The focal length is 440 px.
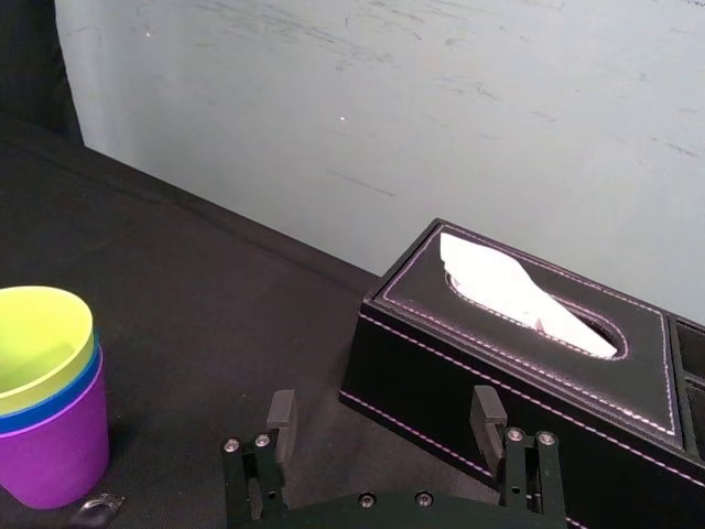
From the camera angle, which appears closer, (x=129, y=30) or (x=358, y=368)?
(x=358, y=368)

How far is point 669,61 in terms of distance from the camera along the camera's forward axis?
1.439 ft

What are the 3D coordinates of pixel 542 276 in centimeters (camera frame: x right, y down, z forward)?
(12.7, 0.3, 29.6)

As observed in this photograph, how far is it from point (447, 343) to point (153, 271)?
0.270 meters

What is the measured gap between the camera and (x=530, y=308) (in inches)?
9.99

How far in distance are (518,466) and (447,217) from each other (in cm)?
51.8

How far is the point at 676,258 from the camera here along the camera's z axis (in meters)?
0.516

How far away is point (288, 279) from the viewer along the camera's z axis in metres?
0.397

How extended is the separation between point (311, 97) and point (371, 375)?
1.663ft

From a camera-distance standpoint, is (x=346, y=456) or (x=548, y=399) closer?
(x=548, y=399)

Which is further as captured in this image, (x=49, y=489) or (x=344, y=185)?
(x=344, y=185)

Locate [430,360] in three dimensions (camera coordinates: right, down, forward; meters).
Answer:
(0.041, 0.050, 0.242)

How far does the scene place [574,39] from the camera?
0.467 m

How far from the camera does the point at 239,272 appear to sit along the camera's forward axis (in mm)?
394

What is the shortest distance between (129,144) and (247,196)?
0.316 m

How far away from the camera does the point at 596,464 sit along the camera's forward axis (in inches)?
8.66

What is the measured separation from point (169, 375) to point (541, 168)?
481 millimetres

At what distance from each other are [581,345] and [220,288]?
277 millimetres

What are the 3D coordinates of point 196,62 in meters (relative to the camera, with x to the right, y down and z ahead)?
(-0.269, -0.351, 0.723)

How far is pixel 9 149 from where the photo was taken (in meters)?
0.497

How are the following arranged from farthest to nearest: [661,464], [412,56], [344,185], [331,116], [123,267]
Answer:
[344,185], [331,116], [412,56], [123,267], [661,464]

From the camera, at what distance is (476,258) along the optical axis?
0.271 m

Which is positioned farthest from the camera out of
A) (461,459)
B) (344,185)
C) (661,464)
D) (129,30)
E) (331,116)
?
(129,30)
